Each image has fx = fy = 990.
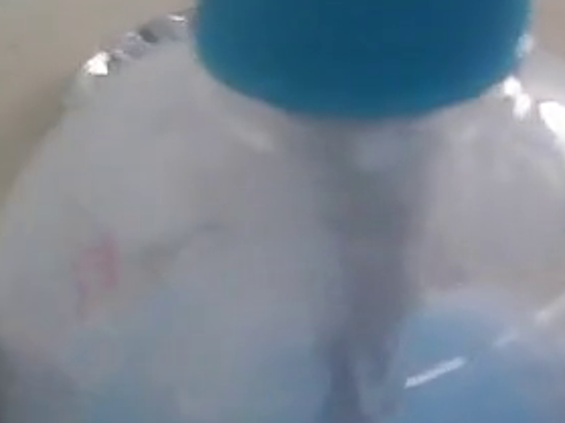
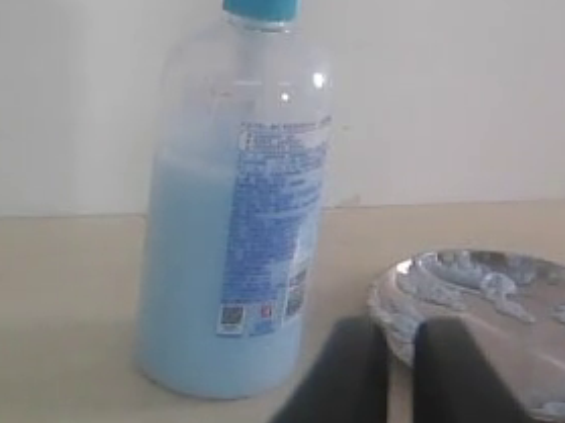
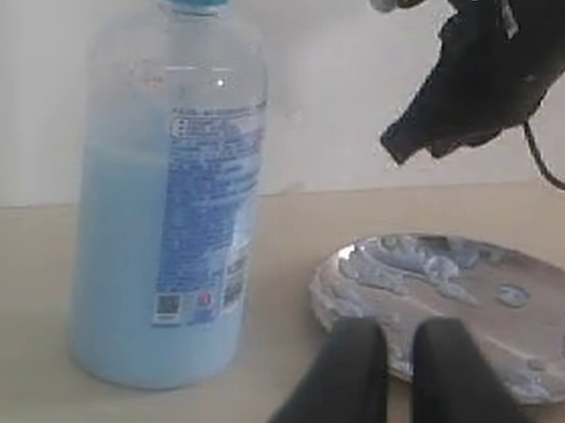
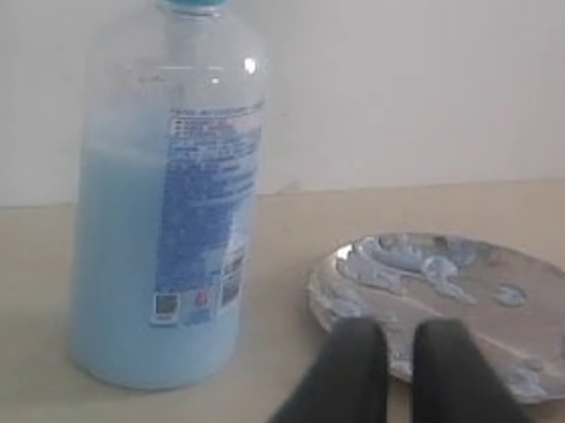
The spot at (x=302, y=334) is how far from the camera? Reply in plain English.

The range from the camera to the spot at (x=302, y=334) is 24.2 inches.

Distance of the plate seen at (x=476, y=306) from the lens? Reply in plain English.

The plate seen at (x=476, y=306) has a depth from the camera of 25.2 inches.

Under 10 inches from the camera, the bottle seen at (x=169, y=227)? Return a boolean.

False

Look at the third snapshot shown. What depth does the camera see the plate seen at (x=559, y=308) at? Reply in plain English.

The estimated depth of the plate seen at (x=559, y=308) from the camera is 25.2 inches.

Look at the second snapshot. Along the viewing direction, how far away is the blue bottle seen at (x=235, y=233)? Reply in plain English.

The z-distance from the camera to the blue bottle seen at (x=235, y=233) is 20.0 inches.

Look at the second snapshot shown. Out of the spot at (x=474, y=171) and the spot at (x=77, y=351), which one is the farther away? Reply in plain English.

Of the spot at (x=474, y=171) and the spot at (x=77, y=351), the more distant from the viewpoint is the spot at (x=474, y=171).

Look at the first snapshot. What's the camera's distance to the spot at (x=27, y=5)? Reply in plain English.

Along the camera's viewing axis, the spot at (x=27, y=5) is 24.3 inches out.

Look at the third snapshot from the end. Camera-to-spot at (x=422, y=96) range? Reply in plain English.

From the lens, the spot at (x=422, y=96) is about 30.8 inches away.

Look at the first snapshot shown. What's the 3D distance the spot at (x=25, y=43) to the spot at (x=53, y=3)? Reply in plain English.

The distance from the spot at (x=25, y=43) to the spot at (x=53, y=3) is 2.2 inches.

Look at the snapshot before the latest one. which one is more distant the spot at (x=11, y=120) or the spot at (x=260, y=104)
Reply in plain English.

Comparing the spot at (x=260, y=104) and the spot at (x=11, y=120), the more distant object is the spot at (x=11, y=120).

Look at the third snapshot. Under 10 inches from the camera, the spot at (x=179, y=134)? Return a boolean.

False

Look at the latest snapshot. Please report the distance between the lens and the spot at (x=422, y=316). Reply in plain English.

The estimated depth of the spot at (x=422, y=316) from the camera is 24.4 inches.

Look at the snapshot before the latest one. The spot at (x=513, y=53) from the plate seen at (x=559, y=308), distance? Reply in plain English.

The vector from the spot at (x=513, y=53) to the plate seen at (x=559, y=308) has a length of 8.0 inches.

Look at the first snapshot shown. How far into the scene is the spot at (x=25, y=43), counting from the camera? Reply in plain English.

The image puts the spot at (x=25, y=43) at a depth of 22.6 inches.

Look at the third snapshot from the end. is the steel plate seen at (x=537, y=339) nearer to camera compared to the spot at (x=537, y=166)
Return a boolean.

True

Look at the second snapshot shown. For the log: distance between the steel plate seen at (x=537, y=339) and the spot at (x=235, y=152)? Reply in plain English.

The distance separating the steel plate seen at (x=537, y=339) and the spot at (x=235, y=152) is roughly 9.8 inches.

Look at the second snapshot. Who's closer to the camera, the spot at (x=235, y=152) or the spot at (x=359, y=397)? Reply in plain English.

Looking at the spot at (x=235, y=152) and the spot at (x=359, y=397), the camera sits closer to the spot at (x=359, y=397).

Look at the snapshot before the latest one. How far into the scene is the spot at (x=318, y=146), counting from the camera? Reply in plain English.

From where the picture was taken, the spot at (x=318, y=146) is about 31.6 inches away.

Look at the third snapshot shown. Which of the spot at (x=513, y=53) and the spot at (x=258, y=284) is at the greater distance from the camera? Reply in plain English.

Between the spot at (x=513, y=53) and the spot at (x=258, y=284), the greater distance from the camera belongs to the spot at (x=258, y=284).

